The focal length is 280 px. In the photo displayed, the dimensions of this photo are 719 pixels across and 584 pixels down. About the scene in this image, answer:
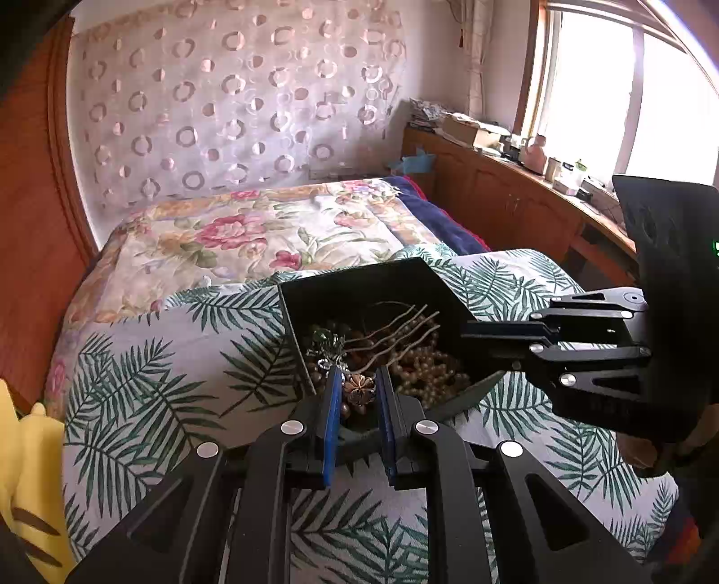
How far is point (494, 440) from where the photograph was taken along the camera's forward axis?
17.9 centimetres

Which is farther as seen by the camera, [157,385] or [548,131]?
[548,131]

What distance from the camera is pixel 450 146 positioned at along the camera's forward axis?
150.6cm

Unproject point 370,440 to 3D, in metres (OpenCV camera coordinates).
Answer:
(0.006, 0.074, 0.139)

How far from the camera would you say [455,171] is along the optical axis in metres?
1.547

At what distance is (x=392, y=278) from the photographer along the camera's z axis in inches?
9.35

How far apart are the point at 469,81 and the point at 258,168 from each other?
1659 millimetres

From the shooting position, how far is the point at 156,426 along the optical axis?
15.7cm

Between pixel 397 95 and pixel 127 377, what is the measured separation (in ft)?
7.342

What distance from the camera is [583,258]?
3.308 ft

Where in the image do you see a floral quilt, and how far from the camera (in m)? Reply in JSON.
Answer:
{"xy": [252, 234], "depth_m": 0.877}

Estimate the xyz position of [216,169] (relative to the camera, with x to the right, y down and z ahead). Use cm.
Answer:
(-95.7, -91.7, 151.7)

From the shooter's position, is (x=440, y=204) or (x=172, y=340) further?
(x=440, y=204)

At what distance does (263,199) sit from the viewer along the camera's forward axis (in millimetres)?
1092

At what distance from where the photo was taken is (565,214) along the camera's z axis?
0.970 meters

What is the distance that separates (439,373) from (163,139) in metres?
1.986

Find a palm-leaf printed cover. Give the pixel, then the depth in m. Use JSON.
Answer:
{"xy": [148, 382], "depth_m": 0.182}

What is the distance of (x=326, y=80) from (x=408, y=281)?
1885mm

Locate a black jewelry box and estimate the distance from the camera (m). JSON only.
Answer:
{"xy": [373, 288], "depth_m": 0.235}

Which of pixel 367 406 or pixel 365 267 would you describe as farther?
pixel 365 267
